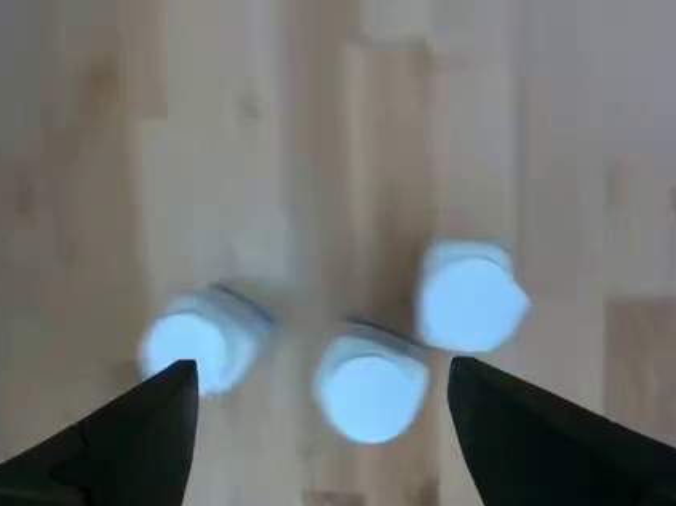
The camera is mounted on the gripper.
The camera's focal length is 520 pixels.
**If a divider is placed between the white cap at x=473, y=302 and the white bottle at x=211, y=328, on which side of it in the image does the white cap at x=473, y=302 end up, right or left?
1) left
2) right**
2

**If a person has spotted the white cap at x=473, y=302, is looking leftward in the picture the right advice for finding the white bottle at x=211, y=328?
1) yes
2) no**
1

